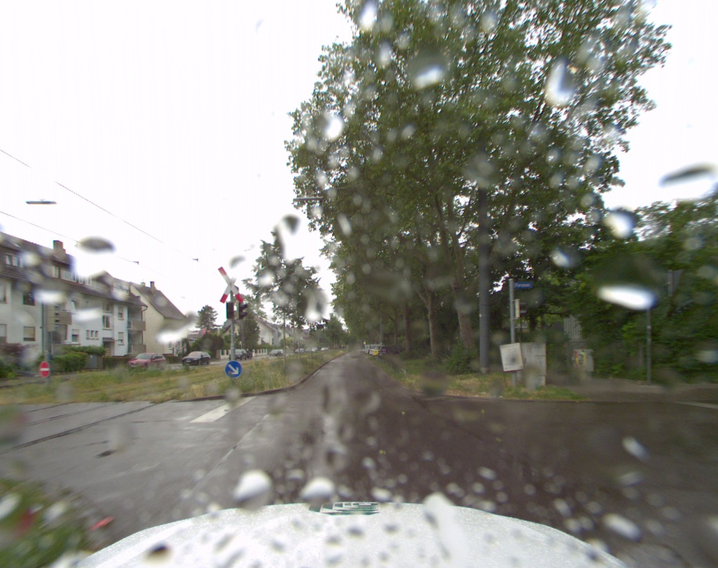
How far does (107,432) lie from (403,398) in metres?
7.95

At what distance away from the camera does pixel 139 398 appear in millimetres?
13851

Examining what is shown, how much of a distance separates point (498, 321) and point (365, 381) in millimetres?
11140

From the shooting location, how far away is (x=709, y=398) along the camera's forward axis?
457 inches

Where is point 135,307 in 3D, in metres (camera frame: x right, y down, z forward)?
(-26.35, 2.71, 48.25)

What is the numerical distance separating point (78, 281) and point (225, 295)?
33.9 metres

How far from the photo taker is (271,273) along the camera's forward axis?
19896 millimetres

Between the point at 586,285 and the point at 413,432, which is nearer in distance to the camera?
the point at 413,432

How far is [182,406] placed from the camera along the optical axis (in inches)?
424

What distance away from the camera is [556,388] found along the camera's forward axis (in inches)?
512

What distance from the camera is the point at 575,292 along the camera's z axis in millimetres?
16635

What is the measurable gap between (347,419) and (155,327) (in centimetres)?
5403

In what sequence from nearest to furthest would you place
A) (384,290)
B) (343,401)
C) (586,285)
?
(343,401) → (586,285) → (384,290)

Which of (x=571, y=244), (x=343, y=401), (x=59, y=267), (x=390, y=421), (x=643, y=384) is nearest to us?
(x=390, y=421)

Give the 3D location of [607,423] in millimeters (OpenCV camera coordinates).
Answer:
(4617, 2587, 7857)

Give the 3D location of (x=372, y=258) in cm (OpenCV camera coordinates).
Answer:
(97, -200, 3665)

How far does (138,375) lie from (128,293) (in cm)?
2987

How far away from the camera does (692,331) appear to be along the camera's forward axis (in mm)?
13885

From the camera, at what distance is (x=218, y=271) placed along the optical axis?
46.6ft

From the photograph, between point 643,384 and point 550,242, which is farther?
point 550,242

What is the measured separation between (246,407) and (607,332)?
1311 centimetres

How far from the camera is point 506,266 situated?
76.7ft

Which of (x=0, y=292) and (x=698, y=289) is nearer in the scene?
(x=698, y=289)
